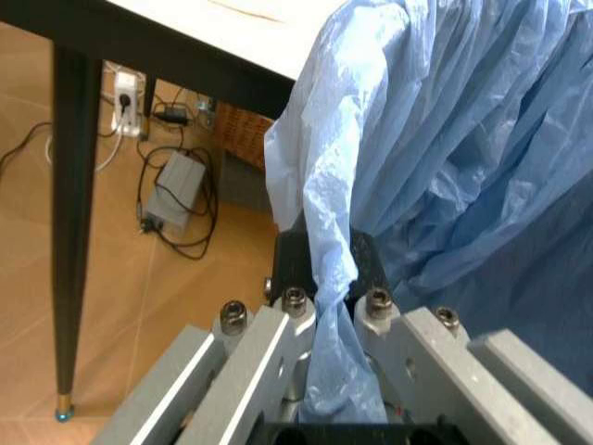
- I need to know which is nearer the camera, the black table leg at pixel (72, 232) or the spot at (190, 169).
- It's the black table leg at pixel (72, 232).
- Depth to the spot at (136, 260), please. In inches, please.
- About 37.1in from the camera.
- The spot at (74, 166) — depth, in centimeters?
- Close to 36.8cm.
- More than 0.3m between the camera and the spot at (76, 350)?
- Yes.
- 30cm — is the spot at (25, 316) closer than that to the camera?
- No.
